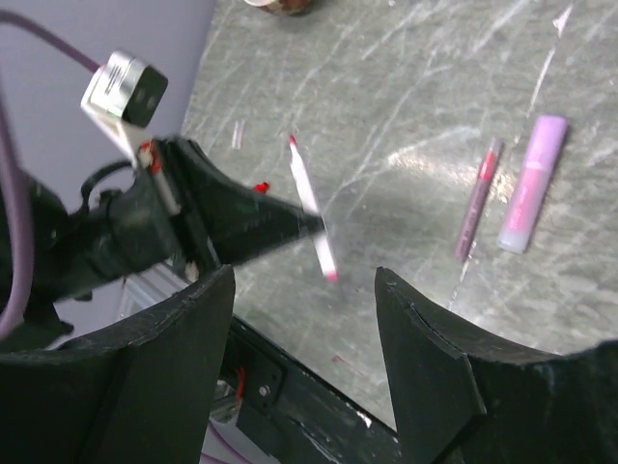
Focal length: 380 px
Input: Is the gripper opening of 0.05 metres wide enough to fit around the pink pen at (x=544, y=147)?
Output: yes
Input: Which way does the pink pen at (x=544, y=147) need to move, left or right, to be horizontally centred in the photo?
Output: left
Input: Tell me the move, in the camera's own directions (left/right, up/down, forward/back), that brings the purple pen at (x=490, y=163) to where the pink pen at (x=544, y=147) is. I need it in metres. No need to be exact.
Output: right by 0.03 / up by 0.01 / back by 0.03
